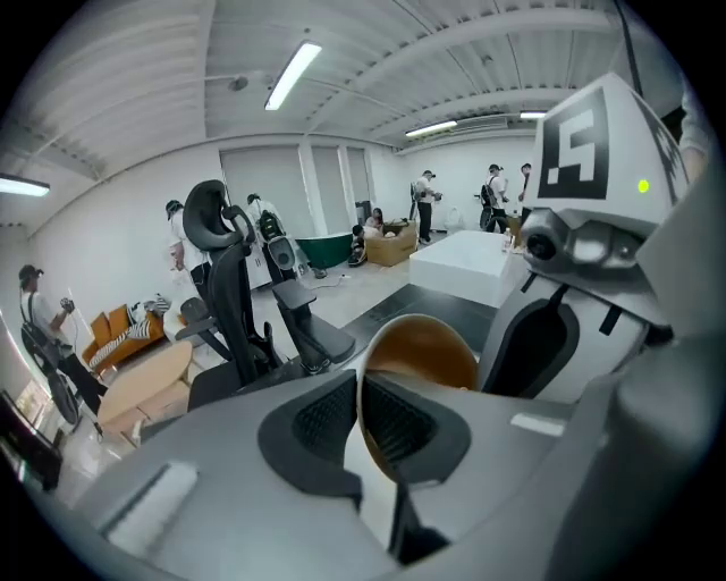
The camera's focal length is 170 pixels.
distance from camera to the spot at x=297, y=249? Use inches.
123.4 in
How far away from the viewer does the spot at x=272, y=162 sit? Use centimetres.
273.6 cm
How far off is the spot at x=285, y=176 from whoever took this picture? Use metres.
2.970 m
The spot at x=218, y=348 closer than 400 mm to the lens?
no
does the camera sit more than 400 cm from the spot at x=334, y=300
no
